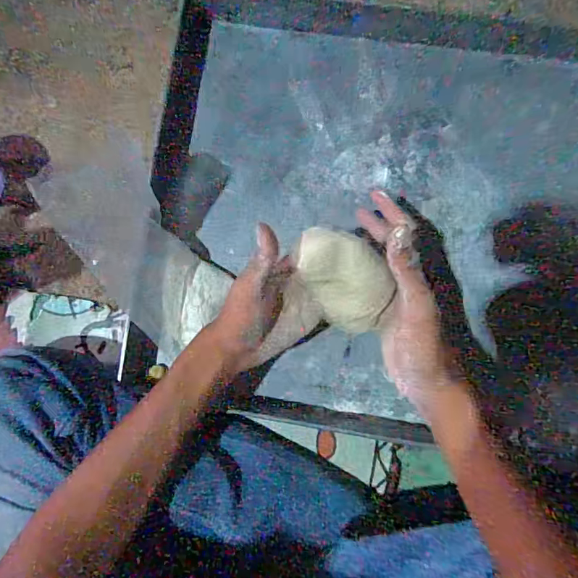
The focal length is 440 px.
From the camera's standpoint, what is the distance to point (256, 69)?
47.7cm

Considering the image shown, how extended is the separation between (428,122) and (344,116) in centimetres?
8.7

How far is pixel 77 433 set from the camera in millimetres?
352

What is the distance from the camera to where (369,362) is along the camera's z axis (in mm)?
478

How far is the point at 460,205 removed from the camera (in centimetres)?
49.7

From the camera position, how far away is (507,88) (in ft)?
1.56

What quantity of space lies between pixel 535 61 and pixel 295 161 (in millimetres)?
244

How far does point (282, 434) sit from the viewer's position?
0.46 metres

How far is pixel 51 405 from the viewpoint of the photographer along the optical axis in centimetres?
34.4

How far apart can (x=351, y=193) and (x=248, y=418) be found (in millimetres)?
261

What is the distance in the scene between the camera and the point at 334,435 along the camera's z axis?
470 millimetres

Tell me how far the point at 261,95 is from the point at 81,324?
31.4 cm

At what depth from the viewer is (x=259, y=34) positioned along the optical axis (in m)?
0.47

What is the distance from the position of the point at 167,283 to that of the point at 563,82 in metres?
0.43

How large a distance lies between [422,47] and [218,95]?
0.22m

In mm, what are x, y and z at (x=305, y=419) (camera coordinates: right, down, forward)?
(14, 135, 467)

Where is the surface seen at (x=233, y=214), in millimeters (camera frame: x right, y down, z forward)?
(-61, -80, 472)

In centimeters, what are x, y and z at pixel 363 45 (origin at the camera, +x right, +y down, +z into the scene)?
(7.7, -26.0, 48.9)
